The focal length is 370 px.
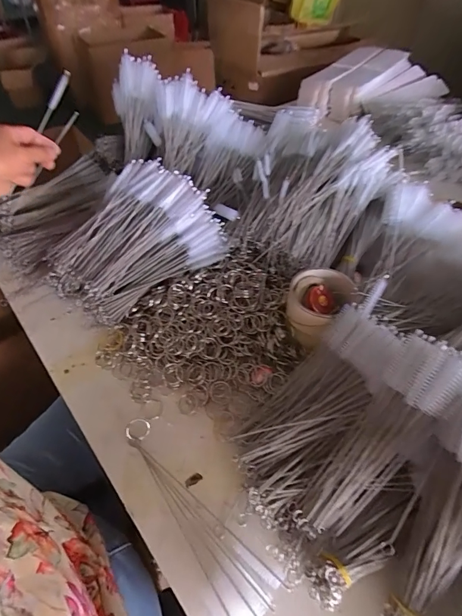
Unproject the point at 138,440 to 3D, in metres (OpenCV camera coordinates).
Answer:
(-0.101, 0.144, 0.400)

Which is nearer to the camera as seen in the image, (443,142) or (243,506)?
(243,506)

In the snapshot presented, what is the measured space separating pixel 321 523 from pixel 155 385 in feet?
0.75

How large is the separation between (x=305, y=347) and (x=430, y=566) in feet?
0.79

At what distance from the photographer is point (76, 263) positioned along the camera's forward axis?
0.50 meters

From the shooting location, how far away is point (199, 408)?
43.0cm

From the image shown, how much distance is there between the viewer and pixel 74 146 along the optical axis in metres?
1.10

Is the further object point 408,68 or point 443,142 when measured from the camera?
point 408,68

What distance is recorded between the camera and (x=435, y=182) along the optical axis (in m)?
0.76

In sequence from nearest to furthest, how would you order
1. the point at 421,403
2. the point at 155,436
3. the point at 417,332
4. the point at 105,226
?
the point at 421,403 < the point at 417,332 < the point at 155,436 < the point at 105,226

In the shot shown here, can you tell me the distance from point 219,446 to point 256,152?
0.50m

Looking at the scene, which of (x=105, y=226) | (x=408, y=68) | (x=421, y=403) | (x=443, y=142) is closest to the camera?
(x=421, y=403)

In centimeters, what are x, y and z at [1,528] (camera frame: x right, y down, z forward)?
(-13.4, 12.9, 21.6)

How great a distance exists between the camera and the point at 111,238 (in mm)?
515

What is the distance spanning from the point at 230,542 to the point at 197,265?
329mm

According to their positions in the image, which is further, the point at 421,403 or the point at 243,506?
the point at 243,506

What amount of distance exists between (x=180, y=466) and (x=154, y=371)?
117mm

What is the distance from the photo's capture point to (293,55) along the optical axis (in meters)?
1.18

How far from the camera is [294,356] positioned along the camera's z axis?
46.2 centimetres

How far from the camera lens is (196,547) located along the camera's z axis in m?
0.34

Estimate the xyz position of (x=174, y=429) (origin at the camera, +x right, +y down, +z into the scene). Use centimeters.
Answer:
(-6.3, 13.7, 41.4)

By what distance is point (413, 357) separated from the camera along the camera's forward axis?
1.080 ft
